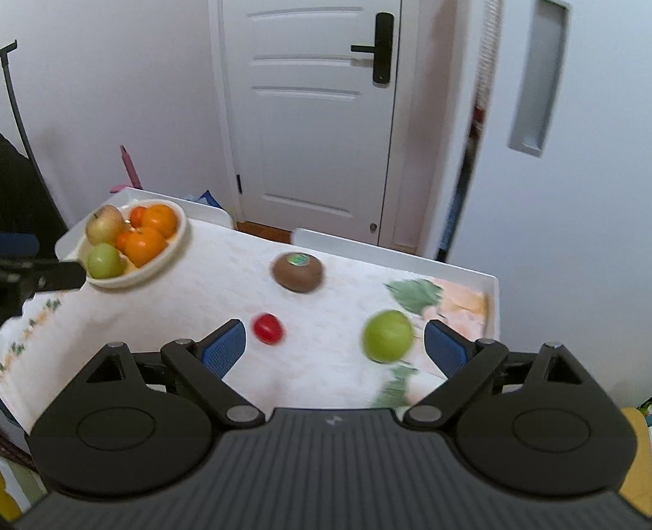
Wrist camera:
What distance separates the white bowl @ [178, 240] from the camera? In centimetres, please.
I'd estimate 39.8 cm.
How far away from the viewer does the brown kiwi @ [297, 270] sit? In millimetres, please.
Roughly 357 mm from the viewpoint.
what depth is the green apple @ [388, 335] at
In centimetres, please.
28.5 cm from the camera.
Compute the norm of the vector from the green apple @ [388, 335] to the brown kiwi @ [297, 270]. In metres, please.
The distance is about 0.131 m.
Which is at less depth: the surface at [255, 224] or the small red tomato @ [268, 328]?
The small red tomato @ [268, 328], by the look of it.
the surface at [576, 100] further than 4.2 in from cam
Yes.
